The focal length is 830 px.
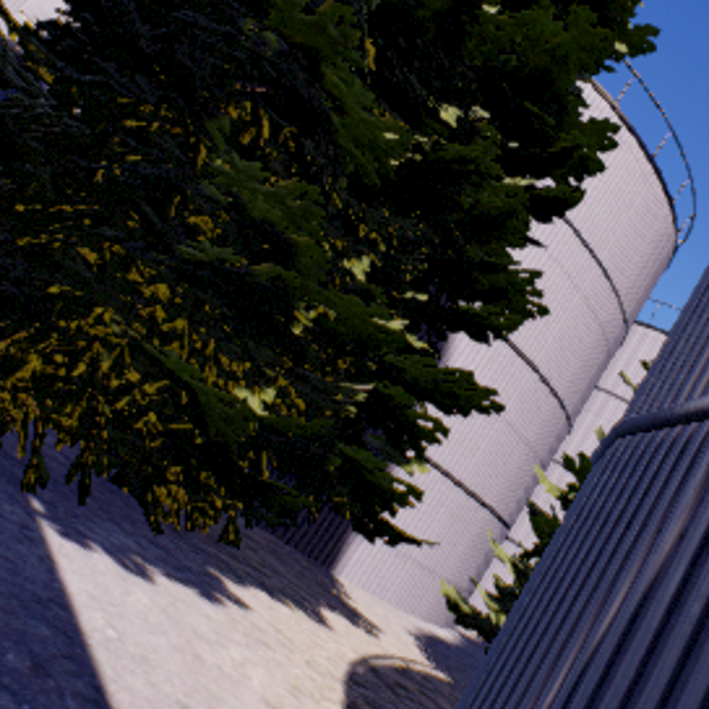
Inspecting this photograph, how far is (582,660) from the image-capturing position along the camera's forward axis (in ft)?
9.73

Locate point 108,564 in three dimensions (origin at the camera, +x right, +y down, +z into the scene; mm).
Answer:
(-2065, 1736, 8713)

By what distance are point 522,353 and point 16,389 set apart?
494 inches

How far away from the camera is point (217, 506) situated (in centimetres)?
1310

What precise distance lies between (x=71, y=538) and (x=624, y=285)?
1623cm

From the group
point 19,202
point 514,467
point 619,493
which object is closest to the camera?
point 619,493

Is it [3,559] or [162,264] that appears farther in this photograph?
[162,264]

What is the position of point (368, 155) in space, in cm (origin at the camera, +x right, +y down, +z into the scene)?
(19, -224, 918)

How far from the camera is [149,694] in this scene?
651cm

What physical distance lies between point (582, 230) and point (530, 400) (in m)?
4.26

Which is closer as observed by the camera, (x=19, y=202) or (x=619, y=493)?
(x=619, y=493)

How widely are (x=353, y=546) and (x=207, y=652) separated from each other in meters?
10.4

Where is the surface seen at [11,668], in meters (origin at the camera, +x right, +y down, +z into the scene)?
(-1.78, 1.62, 5.59)

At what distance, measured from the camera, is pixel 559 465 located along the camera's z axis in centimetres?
3098

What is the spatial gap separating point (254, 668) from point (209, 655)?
64 centimetres

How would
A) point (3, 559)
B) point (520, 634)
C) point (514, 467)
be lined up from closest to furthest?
1. point (520, 634)
2. point (3, 559)
3. point (514, 467)

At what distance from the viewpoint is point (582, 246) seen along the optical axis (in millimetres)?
19594

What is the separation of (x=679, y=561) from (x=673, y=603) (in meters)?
0.15

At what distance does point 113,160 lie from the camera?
29.5ft

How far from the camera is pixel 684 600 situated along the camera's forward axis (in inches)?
99.3

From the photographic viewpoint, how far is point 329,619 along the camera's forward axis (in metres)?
13.4

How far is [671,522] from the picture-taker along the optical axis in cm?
285
